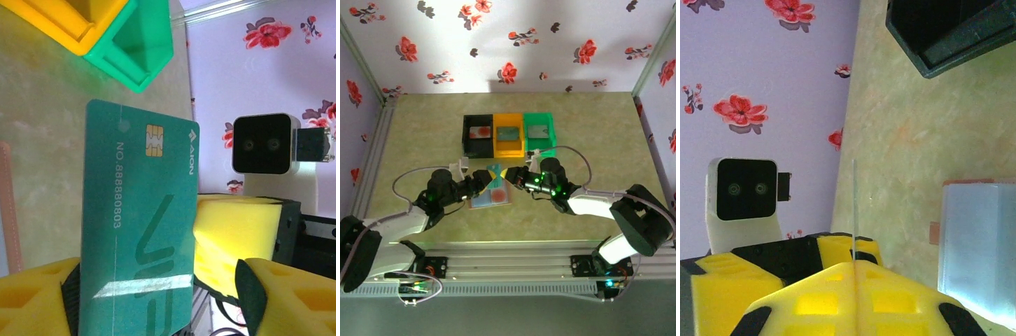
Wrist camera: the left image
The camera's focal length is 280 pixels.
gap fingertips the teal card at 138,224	1.4 cm
